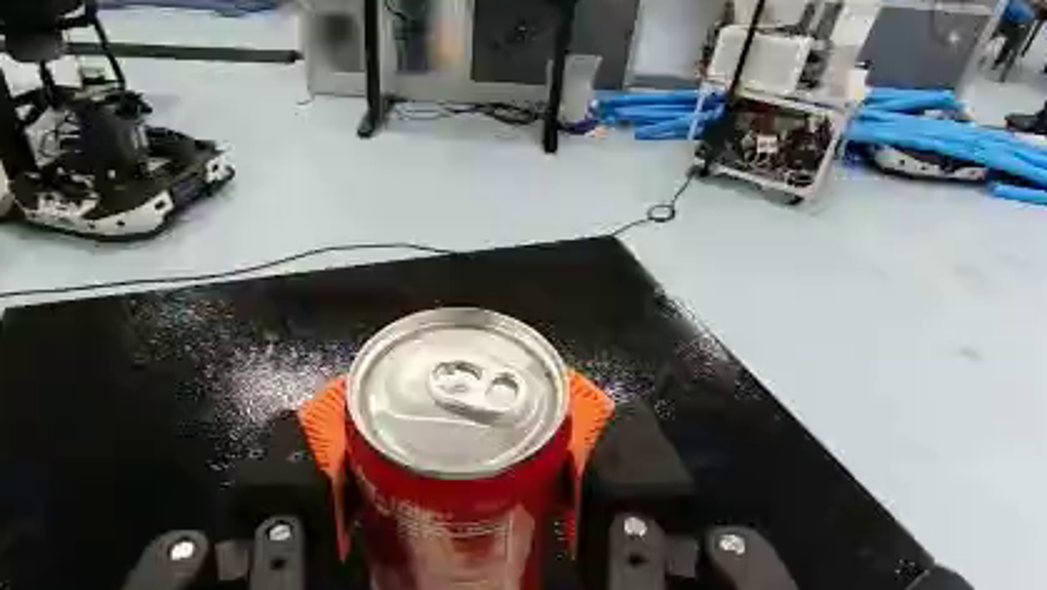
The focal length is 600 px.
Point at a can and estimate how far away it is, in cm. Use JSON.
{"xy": [461, 386], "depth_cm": 14.6}
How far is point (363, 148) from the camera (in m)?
2.779
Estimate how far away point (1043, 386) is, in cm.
162.6
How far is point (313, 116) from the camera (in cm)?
311.7
